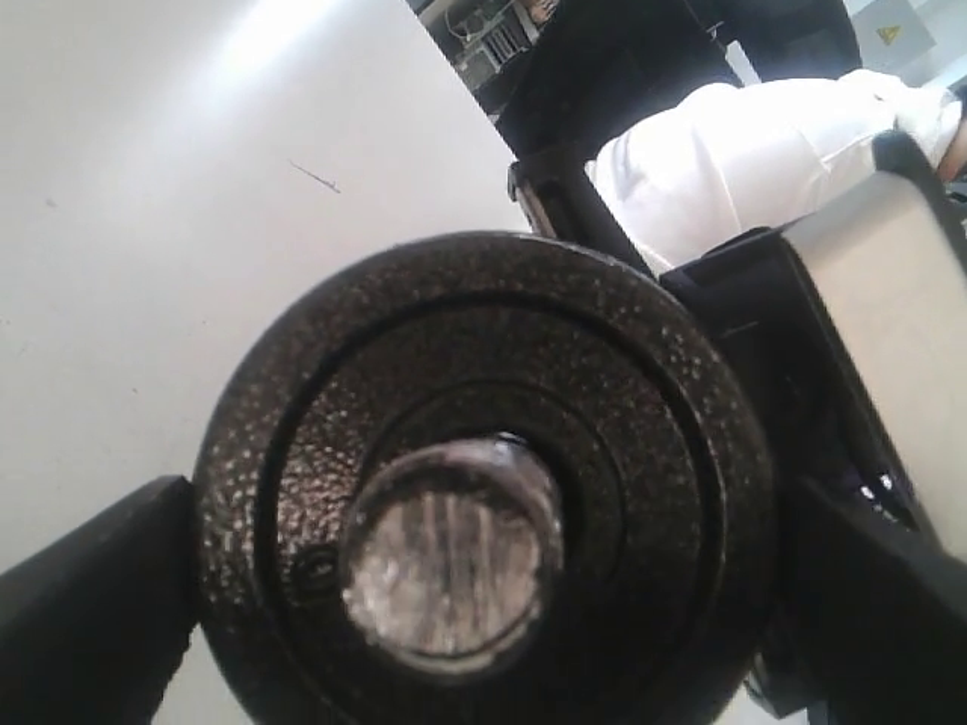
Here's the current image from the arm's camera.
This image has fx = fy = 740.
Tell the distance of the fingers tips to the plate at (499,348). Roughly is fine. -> About 3 centimeters.
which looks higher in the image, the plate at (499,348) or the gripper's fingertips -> The plate at (499,348).
